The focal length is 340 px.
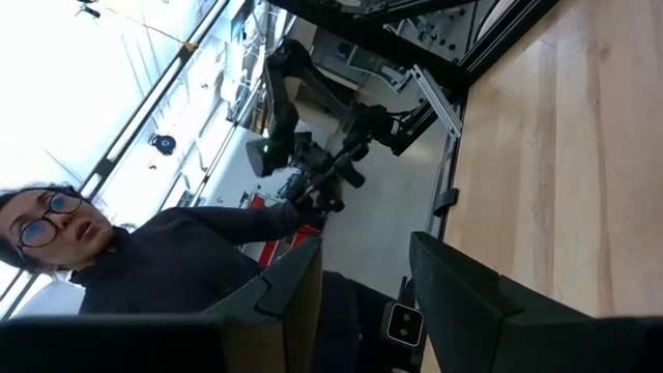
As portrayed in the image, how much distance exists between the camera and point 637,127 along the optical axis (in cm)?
25.9

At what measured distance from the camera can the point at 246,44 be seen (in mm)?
4540

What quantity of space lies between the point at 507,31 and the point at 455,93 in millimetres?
132

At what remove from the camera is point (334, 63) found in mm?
4128

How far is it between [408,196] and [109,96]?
2.842m

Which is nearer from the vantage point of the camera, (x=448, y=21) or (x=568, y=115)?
(x=568, y=115)

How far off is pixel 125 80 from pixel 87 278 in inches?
125.64

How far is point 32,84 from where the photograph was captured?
2.392m

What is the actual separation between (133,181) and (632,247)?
13.529 feet

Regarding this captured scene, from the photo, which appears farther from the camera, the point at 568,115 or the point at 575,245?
the point at 568,115

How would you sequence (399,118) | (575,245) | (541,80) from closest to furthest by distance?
(575,245) → (541,80) → (399,118)

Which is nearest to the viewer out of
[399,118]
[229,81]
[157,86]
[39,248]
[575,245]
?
[575,245]

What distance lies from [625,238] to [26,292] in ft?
10.943

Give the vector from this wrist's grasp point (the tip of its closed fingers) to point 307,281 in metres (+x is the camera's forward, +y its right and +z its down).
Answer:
(-0.034, -0.016, 0.002)

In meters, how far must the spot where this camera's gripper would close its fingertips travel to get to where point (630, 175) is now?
0.257

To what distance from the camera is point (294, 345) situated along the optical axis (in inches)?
2.58

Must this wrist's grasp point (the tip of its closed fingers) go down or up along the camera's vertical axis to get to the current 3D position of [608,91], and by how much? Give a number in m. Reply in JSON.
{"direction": "up", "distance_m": 0.106}

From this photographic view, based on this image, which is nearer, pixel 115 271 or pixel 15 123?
pixel 115 271

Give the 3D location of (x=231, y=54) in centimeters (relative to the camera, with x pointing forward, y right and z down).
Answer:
(436.0, -132.7, -175.3)

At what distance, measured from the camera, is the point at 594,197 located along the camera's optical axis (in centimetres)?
27.1

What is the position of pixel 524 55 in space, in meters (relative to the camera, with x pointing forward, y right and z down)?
(0.462, 0.268, -0.185)

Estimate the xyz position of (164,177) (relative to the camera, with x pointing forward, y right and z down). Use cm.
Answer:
(400.8, -203.2, -12.5)

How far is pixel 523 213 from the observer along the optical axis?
1.126ft

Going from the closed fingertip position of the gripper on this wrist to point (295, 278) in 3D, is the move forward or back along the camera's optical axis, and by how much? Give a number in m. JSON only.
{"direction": "back", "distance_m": 0.037}

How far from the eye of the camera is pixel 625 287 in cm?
22.2

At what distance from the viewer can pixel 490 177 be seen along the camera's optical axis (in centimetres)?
42.6

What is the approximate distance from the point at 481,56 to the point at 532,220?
1.137 ft
